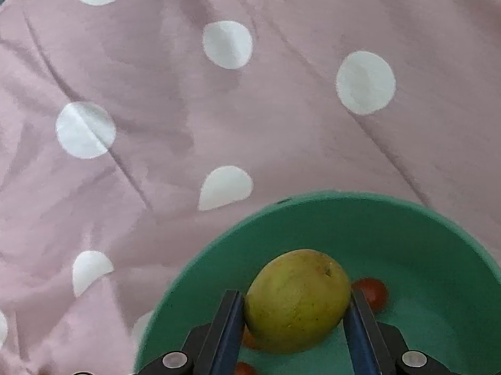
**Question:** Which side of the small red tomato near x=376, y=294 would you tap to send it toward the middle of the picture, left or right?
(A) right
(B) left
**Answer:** A

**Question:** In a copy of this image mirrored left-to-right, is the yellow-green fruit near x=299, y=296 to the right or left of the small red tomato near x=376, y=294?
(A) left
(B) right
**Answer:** B

